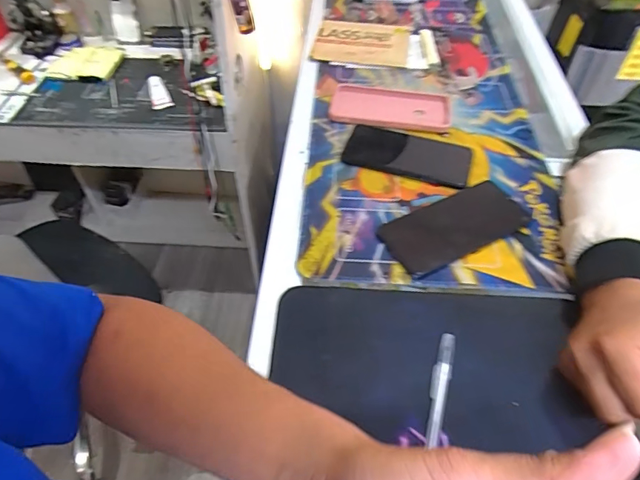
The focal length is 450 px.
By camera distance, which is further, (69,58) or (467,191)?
(69,58)

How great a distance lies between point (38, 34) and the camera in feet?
3.694

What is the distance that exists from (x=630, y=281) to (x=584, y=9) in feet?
3.001

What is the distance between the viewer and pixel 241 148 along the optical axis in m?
1.030

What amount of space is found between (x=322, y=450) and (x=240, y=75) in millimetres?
1007

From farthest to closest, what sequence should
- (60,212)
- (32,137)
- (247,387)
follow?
(60,212)
(32,137)
(247,387)

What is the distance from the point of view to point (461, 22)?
30.98 inches

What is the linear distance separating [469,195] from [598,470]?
38.2 cm

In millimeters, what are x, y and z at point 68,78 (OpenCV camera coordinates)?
(-615, -394, 1090)

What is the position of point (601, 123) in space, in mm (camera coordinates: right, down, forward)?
(306, -127, 484)

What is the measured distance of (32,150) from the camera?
1043 mm

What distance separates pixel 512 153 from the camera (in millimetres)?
564

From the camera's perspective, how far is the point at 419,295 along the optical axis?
433mm

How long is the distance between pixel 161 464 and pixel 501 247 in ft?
3.862

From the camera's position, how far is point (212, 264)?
176.5 cm

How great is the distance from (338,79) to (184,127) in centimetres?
49.1

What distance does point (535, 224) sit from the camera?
0.491 meters

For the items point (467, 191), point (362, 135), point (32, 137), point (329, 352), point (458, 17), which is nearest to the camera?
point (329, 352)

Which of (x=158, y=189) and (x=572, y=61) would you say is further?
(x=158, y=189)

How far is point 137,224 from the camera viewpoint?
1.673m

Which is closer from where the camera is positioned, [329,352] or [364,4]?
[329,352]

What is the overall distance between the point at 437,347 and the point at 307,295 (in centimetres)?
12.8

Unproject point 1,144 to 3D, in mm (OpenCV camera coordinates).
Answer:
(-734, -219, 1027)
